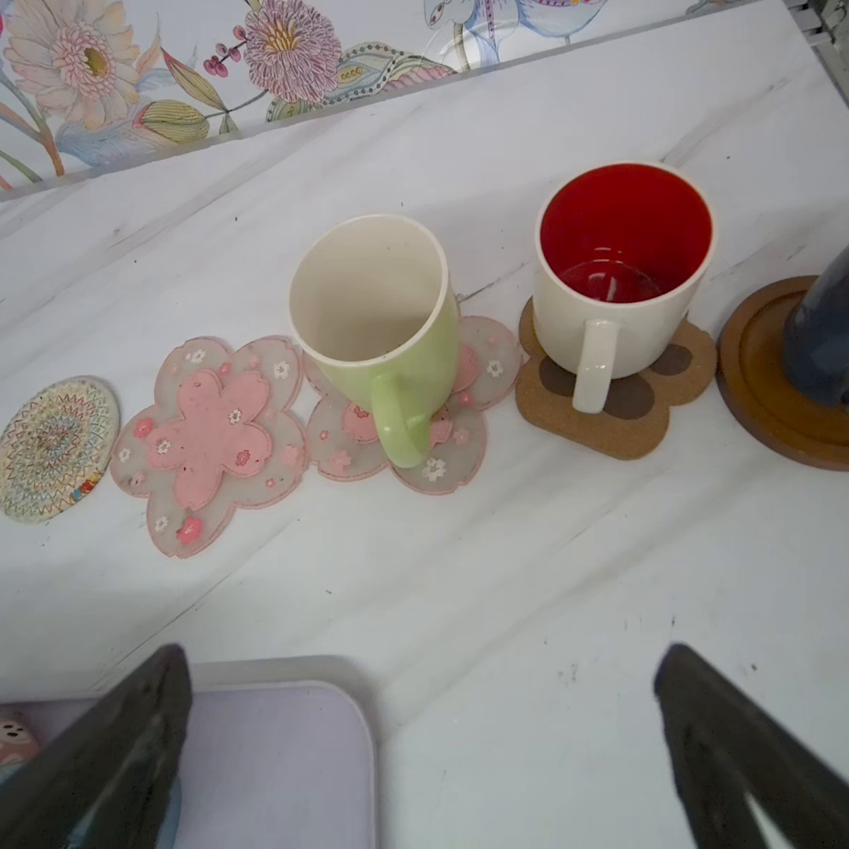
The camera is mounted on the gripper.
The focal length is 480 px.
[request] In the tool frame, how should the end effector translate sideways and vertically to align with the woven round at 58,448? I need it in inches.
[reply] left: 10.5 in; down: 4.1 in
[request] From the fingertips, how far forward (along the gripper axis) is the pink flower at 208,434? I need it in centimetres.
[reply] 23.3 cm
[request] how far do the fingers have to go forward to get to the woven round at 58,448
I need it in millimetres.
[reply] 247 mm
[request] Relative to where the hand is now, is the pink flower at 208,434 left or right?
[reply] left
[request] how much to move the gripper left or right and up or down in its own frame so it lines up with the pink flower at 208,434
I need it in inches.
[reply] left: 5.7 in; down: 3.3 in
